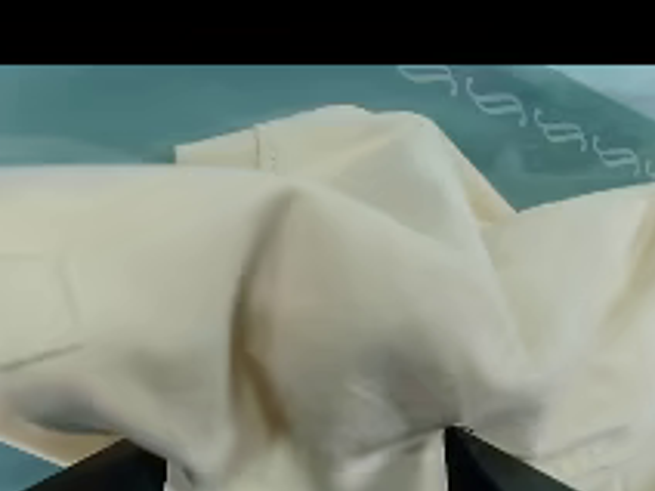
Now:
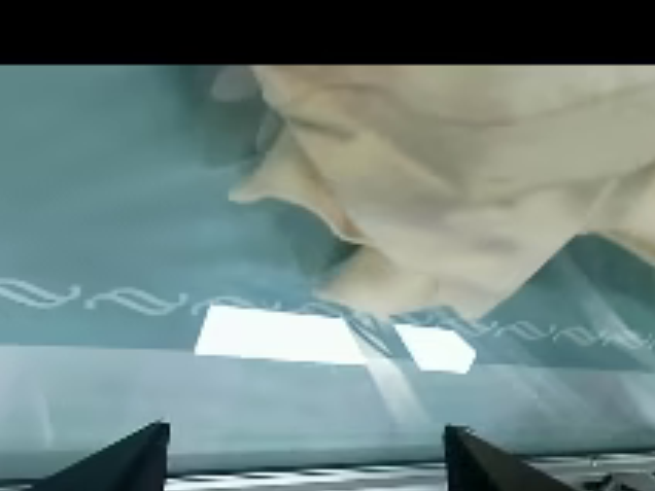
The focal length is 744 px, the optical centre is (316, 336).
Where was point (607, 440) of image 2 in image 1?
out of view
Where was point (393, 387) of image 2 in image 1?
out of view
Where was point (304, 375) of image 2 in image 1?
out of view
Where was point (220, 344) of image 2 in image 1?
out of view
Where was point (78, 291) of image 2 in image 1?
out of view
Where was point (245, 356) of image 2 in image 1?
out of view
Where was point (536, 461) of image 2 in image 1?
out of view
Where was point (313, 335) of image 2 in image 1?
out of view
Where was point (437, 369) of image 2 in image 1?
out of view
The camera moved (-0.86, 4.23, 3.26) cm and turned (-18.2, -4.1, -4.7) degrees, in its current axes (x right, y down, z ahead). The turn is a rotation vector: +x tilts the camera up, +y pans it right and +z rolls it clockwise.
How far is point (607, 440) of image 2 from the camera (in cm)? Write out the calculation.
In image 1: out of view, so can't triangulate
Depth ≈ 41.1 cm
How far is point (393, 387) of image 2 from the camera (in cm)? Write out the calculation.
In image 1: out of view, so can't triangulate
Depth ≈ 31.3 cm
